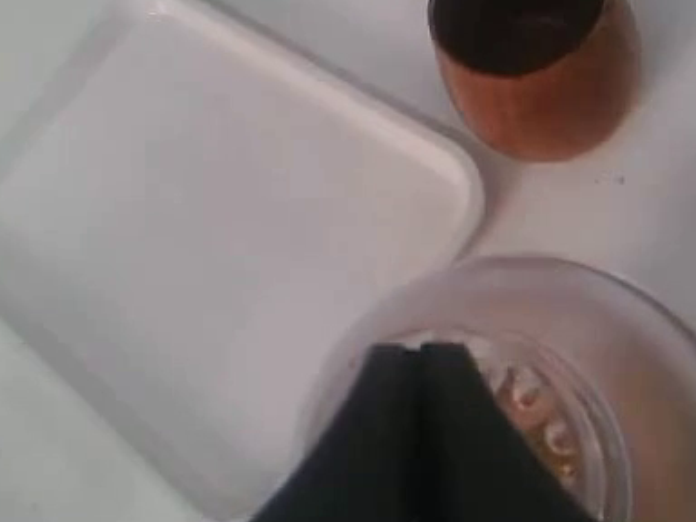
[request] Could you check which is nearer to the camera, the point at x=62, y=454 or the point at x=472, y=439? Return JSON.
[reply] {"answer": "point at x=472, y=439"}
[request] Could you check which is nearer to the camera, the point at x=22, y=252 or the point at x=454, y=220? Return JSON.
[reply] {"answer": "point at x=454, y=220"}
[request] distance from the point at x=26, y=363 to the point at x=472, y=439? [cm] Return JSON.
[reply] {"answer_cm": 35.7}
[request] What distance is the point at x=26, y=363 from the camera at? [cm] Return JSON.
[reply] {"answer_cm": 41.3}
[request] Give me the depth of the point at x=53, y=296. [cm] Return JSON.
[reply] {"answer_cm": 41.6}
